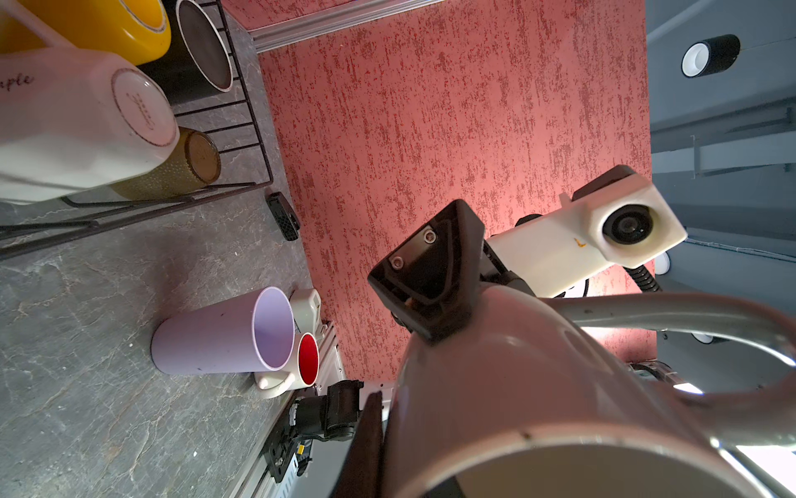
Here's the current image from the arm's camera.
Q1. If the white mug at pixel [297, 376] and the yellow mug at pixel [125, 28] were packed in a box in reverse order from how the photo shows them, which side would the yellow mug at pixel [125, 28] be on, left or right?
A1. right

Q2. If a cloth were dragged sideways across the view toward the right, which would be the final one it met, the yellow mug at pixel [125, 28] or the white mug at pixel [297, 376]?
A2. the white mug

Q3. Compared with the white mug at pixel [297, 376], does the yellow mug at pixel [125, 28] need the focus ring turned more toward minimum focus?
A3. yes

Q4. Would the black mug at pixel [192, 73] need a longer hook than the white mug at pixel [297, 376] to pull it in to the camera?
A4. no

